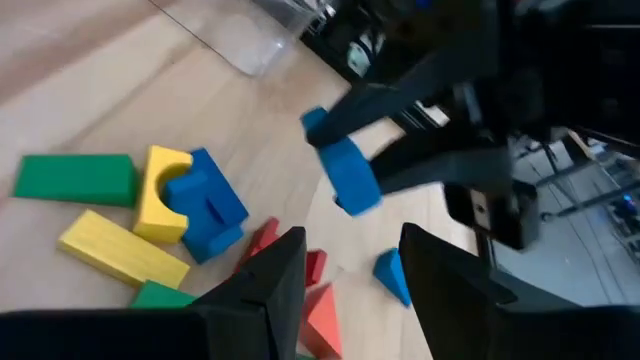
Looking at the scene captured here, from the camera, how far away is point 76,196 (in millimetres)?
202

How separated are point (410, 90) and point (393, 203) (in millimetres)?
319

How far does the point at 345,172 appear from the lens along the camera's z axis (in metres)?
0.126

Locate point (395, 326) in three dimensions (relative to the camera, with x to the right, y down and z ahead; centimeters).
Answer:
(7.4, 14.9, 33.2)

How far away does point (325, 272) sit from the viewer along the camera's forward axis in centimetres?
30.8

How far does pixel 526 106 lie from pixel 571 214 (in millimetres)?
4385

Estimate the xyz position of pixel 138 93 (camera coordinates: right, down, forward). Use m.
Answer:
(-0.157, -0.075, 0.274)

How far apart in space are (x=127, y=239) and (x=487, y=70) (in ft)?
0.722

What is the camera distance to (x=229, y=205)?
0.252 meters

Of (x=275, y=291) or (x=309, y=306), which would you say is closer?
(x=275, y=291)

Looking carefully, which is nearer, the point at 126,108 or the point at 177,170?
the point at 177,170

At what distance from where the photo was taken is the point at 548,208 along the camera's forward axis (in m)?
3.522

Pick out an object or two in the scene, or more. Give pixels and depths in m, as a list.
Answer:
- held blue block [344, 175]: 0.126 m

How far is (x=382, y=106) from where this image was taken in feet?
0.426

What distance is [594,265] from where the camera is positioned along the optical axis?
3.552 meters

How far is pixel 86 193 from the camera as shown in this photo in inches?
7.97

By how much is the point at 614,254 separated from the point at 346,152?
513.1 cm

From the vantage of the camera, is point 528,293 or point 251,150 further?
point 251,150
